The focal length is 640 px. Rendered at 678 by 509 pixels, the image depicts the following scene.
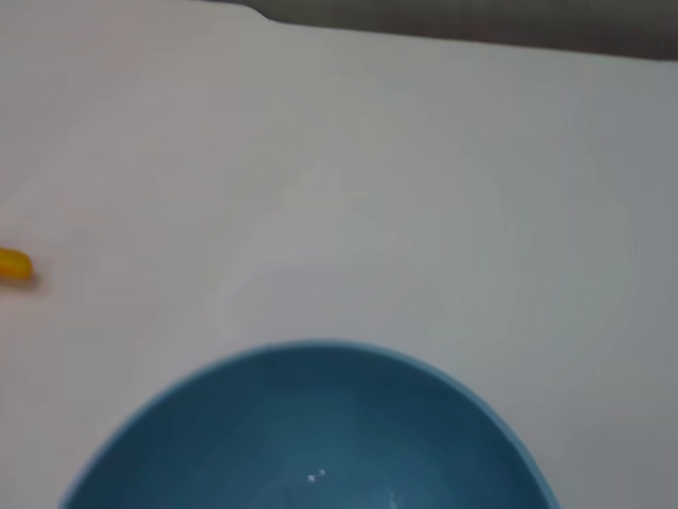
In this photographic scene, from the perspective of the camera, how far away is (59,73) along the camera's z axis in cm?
52.5

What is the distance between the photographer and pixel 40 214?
0.39 meters

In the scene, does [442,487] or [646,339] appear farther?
[646,339]

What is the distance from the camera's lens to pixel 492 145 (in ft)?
1.28

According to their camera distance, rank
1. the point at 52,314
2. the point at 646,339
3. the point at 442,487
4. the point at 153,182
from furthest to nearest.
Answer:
the point at 153,182
the point at 52,314
the point at 646,339
the point at 442,487

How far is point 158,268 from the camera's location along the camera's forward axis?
0.34m

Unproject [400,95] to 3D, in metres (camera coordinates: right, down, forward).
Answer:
(0.038, -0.110, 0.443)

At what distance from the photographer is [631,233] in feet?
1.07

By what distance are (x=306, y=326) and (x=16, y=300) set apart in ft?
0.52

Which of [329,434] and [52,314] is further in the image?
[52,314]

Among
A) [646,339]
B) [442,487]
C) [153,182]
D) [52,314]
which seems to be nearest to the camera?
[442,487]

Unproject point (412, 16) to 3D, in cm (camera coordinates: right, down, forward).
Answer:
(5.4, -19.5, 52.5)

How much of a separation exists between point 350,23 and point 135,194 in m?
0.26

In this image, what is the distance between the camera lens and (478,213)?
348 millimetres

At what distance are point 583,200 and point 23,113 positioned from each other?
40.1 centimetres

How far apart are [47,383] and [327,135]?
0.22 metres

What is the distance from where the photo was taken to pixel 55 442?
0.27m

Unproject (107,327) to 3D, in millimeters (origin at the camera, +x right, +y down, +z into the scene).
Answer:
(-118, 35, 319)

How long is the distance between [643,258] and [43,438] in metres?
0.28

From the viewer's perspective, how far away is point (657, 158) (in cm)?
36.4

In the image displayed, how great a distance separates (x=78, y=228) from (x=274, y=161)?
122 millimetres

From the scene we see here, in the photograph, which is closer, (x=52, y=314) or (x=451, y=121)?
(x=52, y=314)

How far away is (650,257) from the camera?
313mm
